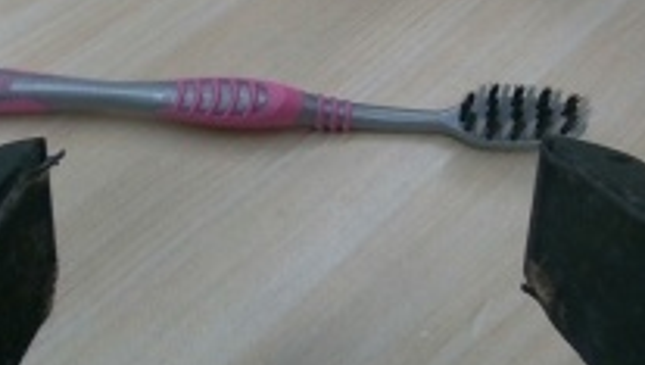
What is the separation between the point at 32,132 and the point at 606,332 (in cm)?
14.9

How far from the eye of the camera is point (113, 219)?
0.546 feet

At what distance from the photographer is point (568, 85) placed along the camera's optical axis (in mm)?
188

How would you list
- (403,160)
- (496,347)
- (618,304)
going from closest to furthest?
1. (618,304)
2. (496,347)
3. (403,160)

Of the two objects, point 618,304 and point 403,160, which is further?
point 403,160

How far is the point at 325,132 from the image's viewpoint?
0.180 metres

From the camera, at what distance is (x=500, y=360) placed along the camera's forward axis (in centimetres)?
15.2

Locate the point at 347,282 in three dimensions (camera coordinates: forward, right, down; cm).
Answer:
(16.0, 0.5, 2.3)

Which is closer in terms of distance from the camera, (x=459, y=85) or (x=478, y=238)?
(x=478, y=238)

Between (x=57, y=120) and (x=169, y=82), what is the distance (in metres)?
0.034

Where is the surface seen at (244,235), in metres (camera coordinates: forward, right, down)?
(0.165, -0.019, 0.013)

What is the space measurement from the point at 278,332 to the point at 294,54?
80 millimetres

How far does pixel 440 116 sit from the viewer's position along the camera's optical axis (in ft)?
0.584

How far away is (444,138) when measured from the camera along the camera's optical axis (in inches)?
7.05

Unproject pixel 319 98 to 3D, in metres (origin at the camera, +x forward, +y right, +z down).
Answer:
(0.177, -0.001, -0.022)

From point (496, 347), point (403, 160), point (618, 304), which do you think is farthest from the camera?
point (403, 160)

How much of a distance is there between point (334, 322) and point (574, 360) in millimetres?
50

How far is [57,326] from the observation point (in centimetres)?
15.3

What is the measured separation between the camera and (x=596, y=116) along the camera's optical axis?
18.3 cm

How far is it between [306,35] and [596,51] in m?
0.080

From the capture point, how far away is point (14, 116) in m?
0.181
